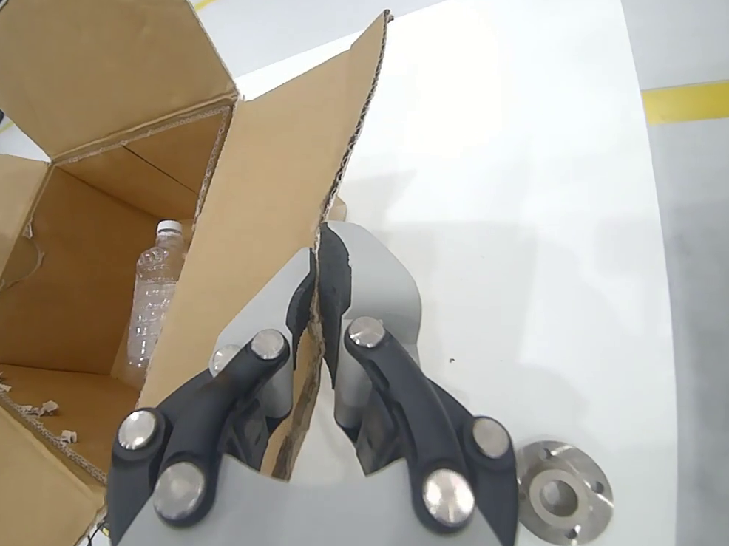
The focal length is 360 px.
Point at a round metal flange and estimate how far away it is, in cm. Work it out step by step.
Pixel: (567, 507)
Endpoints: (563, 442), (567, 545)
Apparent size = sqrt((567 - 563)**2 + (545 - 442)**2) = 103 px
Actual size ~ 5.4 cm
Depth = focal length * actual size / apparent size = 360 * 5.4 / 103 = 18.9 cm
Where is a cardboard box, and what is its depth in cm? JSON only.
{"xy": [15, 230], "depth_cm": 35.4}
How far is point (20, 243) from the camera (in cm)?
35.5
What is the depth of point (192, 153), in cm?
30.2
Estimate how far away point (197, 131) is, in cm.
27.4
